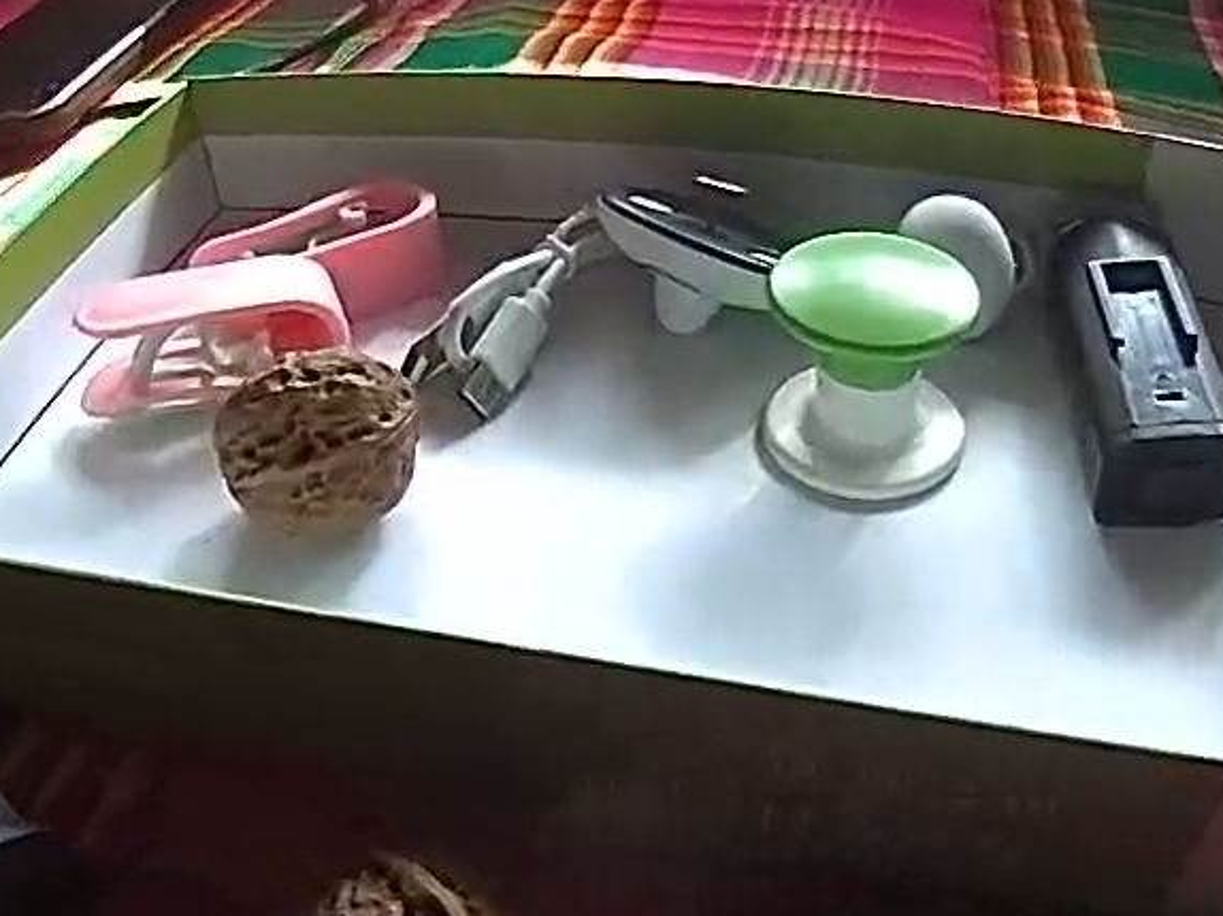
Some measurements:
Query: If I put my fingers on the right side of the white ball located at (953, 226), from the camera's view, are they between the white ball and the walnut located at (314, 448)?
Result: No.
Query: Suppose the frame gets spun around a half turn. Would the white ball then be to the left or right of the walnut?
Result: Left.
Query: With y measured downward from the top of the image, whose center has the lower y number, the walnut or the white ball?
Result: The white ball.
Query: If the photo is trimmed a little at a time from the bottom, which of the white ball or the walnut gets cut off first?
Result: The walnut.
